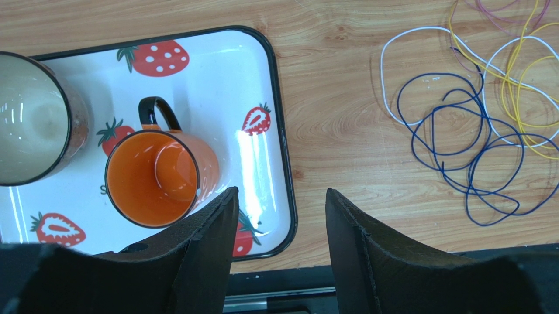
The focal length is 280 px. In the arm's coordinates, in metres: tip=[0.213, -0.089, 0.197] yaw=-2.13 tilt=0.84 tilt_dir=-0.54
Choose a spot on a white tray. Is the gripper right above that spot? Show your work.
White tray: pixel (281, 151)
Going straight down, the gripper lands at: (285, 171)
Offset right in the picture ≈ -0.006 m
Offset up in the picture ≈ 0.022 m
Picture right, in the arm's axes = (cos(yaw), sin(yaw)) = (cos(-2.13), sin(-2.13)) = (-0.531, -0.848)
Picture up, in the arm's axes = (-sin(yaw), cos(yaw)) = (0.848, -0.531)
Move = offset right * picture right + offset up * picture up = -0.006 * (-0.531, -0.848) + 0.022 * (0.848, -0.531) = (0.022, -0.007) m
New position = tip + move = (0.213, -0.089) + (0.022, -0.007) = (0.235, -0.096) m
Distance to move = sqrt(0.022^2 + (-0.007)^2) = 0.023 m
Lined up (within 0.02 m)? 0.023 >= 0.02, so no
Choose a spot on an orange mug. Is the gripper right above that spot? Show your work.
Orange mug: pixel (154, 177)
Going straight down, the gripper lands at: (285, 171)
Offset right in the picture ≈ -0.152 m
Offset up in the picture ≈ -0.009 m
Picture right, in the arm's axes = (cos(yaw), sin(yaw)) = (cos(-2.13), sin(-2.13)) = (-0.531, -0.848)
Picture up, in the arm's axes = (-sin(yaw), cos(yaw)) = (0.848, -0.531)
Move = offset right * picture right + offset up * picture up = -0.152 * (-0.531, -0.848) + (-0.009) * (0.848, -0.531) = (0.073, 0.134) m
New position = tip + move = (0.213, -0.089) + (0.073, 0.134) = (0.286, 0.045) m
Distance to move = sqrt(0.073^2 + 0.134^2) = 0.153 m
Lined up (within 0.02 m)? 0.153 >= 0.02, so no
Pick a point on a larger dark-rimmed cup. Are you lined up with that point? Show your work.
Larger dark-rimmed cup: pixel (29, 124)
Going straight down, the gripper lands at: (285, 171)
Offset right in the picture ≈ -0.293 m
Offset up in the picture ≈ 0.050 m
Picture right, in the arm's axes = (cos(yaw), sin(yaw)) = (cos(-2.13), sin(-2.13)) = (-0.531, -0.848)
Picture up, in the arm's axes = (-sin(yaw), cos(yaw)) = (0.848, -0.531)
Move = offset right * picture right + offset up * picture up = -0.293 * (-0.531, -0.848) + 0.050 * (0.848, -0.531) = (0.198, 0.222) m
New position = tip + move = (0.213, -0.089) + (0.198, 0.222) = (0.411, 0.133) m
Distance to move = sqrt(0.198^2 + 0.222^2) = 0.297 m
Lined up (within 0.02 m)? 0.297 >= 0.02, so no
